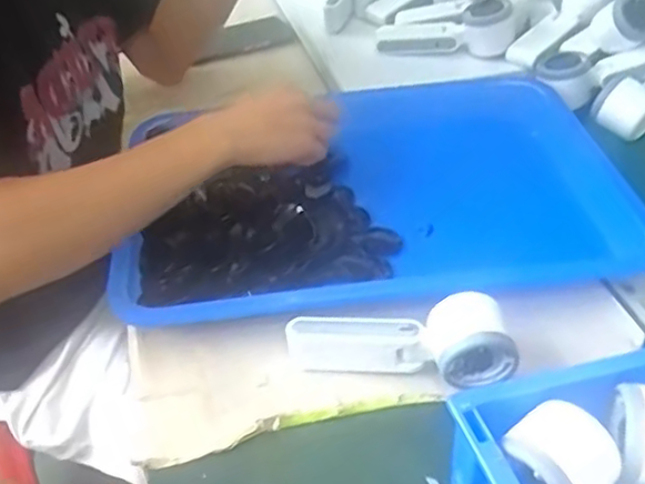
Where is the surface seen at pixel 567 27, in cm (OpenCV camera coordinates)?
(29.8, -26.2, 86.7)

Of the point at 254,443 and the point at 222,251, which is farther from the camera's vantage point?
the point at 222,251

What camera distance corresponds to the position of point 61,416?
0.795 metres

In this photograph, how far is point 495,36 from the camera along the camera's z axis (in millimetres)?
841

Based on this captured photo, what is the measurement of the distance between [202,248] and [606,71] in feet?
1.660

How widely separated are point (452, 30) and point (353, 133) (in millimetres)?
211

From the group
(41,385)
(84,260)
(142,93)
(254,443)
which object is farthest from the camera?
(142,93)

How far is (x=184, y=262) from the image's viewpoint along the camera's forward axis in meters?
0.616

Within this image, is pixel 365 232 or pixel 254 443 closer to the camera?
pixel 254 443

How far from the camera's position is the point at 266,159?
609mm

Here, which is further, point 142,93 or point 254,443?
point 142,93

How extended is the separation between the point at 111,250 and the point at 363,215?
0.248 m

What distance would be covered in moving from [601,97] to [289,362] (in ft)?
1.534

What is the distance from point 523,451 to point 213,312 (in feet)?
0.875

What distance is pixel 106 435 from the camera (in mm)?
816

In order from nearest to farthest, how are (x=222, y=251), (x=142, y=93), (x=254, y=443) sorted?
(x=254, y=443) < (x=222, y=251) < (x=142, y=93)

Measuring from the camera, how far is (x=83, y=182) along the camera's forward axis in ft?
1.707

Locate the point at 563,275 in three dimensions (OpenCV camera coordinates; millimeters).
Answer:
(208, 29, 615)

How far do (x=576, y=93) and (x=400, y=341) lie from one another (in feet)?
1.435

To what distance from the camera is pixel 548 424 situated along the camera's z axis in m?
0.429

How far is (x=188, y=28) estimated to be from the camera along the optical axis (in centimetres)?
82.6

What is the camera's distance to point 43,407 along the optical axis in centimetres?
79.2

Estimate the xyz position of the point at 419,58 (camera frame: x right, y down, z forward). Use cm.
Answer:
(11.8, -22.5, 86.1)
